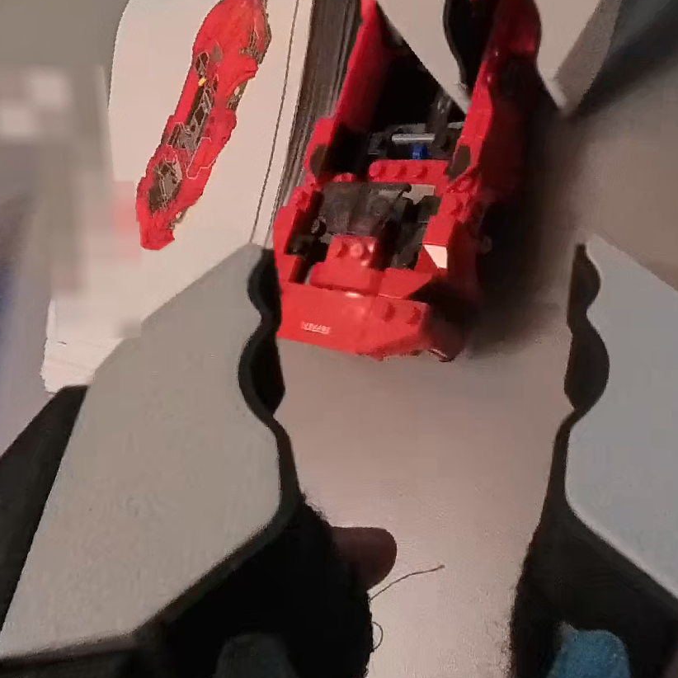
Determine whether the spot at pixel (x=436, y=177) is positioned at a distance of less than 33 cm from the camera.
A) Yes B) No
A
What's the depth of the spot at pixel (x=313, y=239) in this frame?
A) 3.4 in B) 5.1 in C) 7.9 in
C
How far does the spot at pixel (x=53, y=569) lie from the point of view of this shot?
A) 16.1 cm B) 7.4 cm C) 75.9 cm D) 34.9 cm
B
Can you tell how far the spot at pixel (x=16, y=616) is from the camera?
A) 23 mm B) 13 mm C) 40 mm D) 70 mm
D
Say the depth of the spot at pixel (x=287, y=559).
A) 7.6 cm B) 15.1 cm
A
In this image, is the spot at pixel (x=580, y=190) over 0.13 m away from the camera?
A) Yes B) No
A
